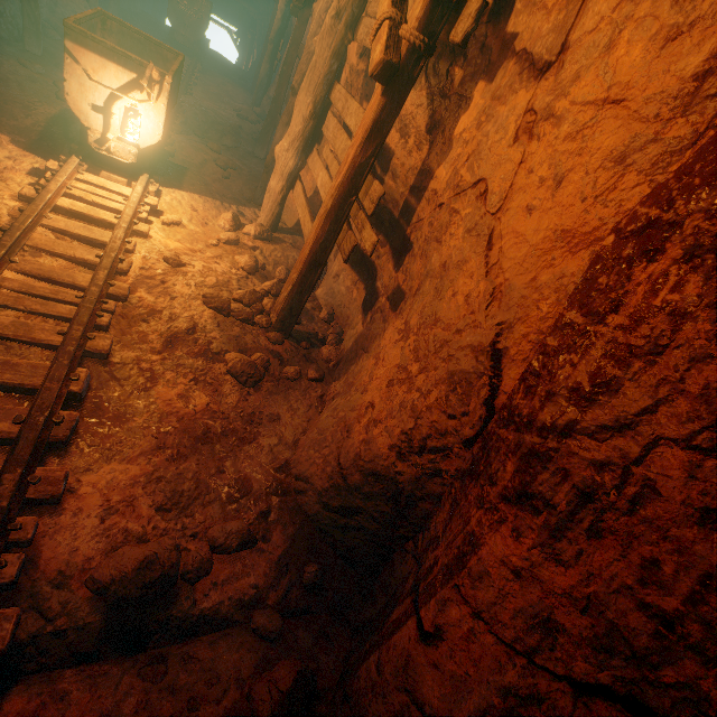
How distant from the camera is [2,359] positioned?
2516 mm

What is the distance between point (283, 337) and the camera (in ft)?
13.5

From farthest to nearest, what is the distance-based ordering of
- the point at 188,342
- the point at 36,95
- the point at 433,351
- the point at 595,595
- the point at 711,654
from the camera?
the point at 36,95
the point at 188,342
the point at 433,351
the point at 595,595
the point at 711,654

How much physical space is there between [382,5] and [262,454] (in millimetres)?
3573

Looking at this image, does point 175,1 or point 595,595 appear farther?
point 175,1

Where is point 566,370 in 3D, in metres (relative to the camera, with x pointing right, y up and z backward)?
(0.89, -0.05, -1.53)

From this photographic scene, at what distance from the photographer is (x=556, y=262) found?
1.81 m

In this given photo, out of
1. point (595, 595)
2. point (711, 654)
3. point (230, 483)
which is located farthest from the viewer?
point (230, 483)

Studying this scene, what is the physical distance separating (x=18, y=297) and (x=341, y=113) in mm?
3798

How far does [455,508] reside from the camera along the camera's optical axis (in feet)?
6.70

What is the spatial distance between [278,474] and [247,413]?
759 mm

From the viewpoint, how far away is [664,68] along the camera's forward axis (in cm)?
150

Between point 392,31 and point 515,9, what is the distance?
2.88 feet

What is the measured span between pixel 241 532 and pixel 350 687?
3.48 ft

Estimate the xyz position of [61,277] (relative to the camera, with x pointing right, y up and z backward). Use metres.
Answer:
(-2.69, 0.74, -3.25)

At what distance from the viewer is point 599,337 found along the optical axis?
4.72 ft

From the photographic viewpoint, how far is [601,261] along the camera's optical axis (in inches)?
61.9

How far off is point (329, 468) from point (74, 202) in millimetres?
4180

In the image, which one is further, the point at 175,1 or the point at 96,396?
the point at 175,1

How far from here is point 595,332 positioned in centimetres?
146

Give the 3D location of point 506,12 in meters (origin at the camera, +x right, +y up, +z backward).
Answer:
(1.07, 2.50, -2.59)

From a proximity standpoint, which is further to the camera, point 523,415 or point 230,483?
point 230,483

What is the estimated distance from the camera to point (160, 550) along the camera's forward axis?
7.07ft
